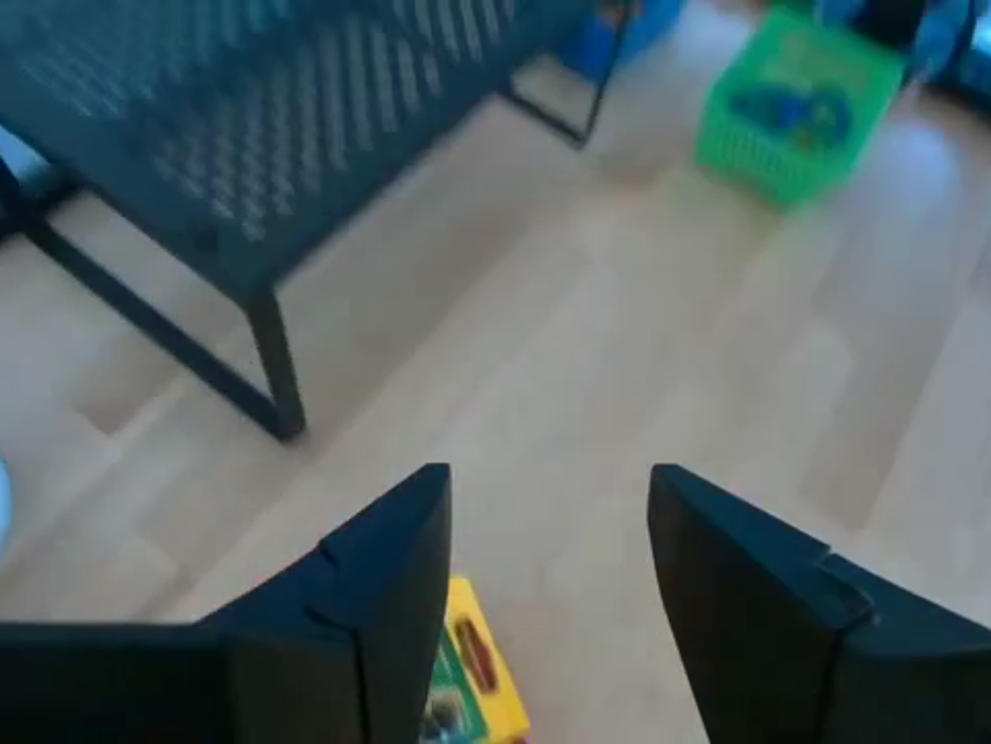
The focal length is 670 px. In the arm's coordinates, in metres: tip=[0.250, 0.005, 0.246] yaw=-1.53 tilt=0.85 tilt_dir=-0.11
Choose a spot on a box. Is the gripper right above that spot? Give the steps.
Box: pixel (469, 678)
Spot straight below the gripper: (424, 658)
Offset right in the image ≈ 0.014 m
Offset up in the image ≈ -0.014 m
Image right, in the arm's axes = (cos(yaw), sin(yaw)) = (cos(-1.53), sin(-1.53)) = (0.041, -0.999)
Image up, in the arm's axes = (-sin(yaw), cos(yaw)) = (0.999, 0.041)
Move = offset right · image right + offset up · image up = 0.014 · (0.041, -0.999) + (-0.014) · (0.999, 0.041) = (-0.013, -0.015) m
Target = tip + move = (0.250, 0.005) + (-0.013, -0.015) = (0.237, -0.010) m
Length of the move = √((-0.013)² + (-0.015)²) = 0.01985 m
Lined up (within 0.02 m)? 0.01985 < 0.02, so yes
